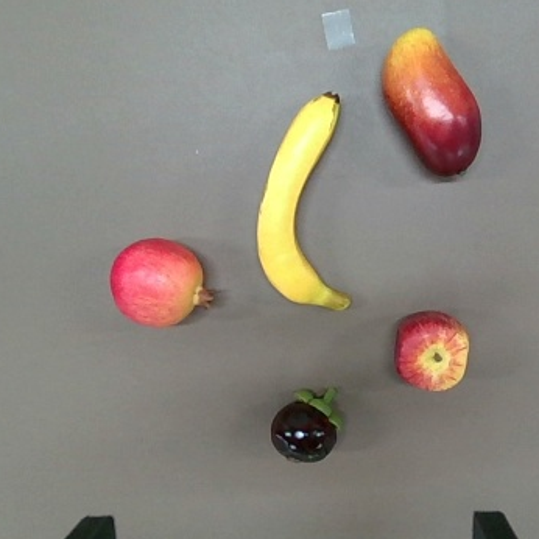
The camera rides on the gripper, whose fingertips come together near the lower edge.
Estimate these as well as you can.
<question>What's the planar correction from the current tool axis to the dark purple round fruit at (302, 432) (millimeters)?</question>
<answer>Left: 21 mm, down: 90 mm.</answer>
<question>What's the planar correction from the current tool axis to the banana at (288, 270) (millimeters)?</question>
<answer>Left: 32 mm, up: 56 mm.</answer>
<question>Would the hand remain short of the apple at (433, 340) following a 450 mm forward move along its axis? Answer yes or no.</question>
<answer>No.</answer>
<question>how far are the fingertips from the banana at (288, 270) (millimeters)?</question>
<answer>About 374 mm.</answer>
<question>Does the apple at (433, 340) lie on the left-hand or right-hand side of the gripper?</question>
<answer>Right.</answer>
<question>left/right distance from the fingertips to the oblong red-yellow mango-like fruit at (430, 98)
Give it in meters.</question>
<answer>Right: 0.084 m.</answer>
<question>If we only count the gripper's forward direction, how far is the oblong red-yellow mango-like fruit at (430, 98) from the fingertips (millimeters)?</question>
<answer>About 328 mm.</answer>
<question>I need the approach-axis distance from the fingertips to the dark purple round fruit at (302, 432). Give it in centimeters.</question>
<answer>About 37.1 cm.</answer>
